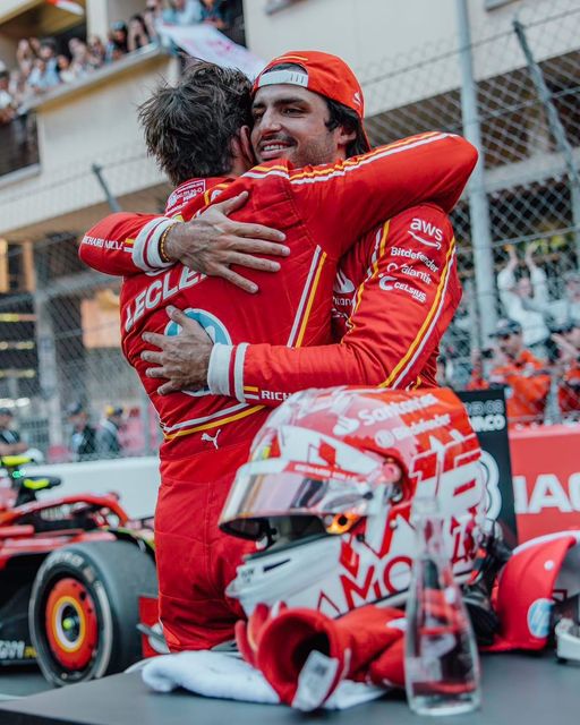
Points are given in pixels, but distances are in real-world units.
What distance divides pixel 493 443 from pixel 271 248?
2191mm

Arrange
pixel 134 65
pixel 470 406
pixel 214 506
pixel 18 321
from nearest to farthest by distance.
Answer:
pixel 214 506 < pixel 470 406 < pixel 18 321 < pixel 134 65

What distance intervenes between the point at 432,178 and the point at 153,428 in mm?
5892

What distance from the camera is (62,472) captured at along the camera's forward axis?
732 centimetres

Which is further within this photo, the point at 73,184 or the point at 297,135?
the point at 73,184

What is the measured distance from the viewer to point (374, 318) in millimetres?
1623

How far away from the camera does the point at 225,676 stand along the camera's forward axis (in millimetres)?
1425

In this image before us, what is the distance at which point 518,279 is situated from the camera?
5895 millimetres

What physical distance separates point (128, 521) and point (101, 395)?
363 cm

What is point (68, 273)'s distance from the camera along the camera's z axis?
13836 millimetres

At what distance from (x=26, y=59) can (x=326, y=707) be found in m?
15.7

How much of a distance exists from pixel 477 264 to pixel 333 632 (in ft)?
15.2

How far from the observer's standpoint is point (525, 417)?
518 centimetres

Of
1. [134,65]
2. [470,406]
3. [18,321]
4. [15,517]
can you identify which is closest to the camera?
[470,406]

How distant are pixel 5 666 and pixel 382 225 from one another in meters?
4.49

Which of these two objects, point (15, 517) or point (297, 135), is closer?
point (297, 135)

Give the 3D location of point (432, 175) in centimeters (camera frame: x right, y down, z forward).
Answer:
(23, -30, 170)

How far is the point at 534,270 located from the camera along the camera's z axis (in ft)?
19.1

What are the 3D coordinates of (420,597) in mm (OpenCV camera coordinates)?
(161, 288, 1283)

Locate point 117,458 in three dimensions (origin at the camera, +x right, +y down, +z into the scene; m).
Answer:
(-1.22, 0.67, 7.38)

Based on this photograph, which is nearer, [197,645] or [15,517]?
[197,645]

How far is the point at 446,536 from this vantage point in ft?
4.70

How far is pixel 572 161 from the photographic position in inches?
225
